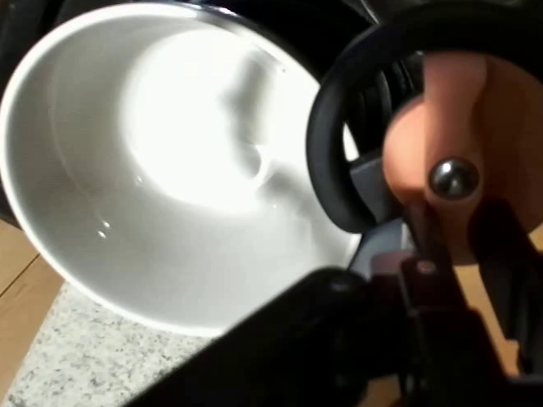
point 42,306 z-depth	1333 millimeters
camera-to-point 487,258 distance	151 millimeters
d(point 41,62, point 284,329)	179 millimeters
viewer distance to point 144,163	327 millimeters
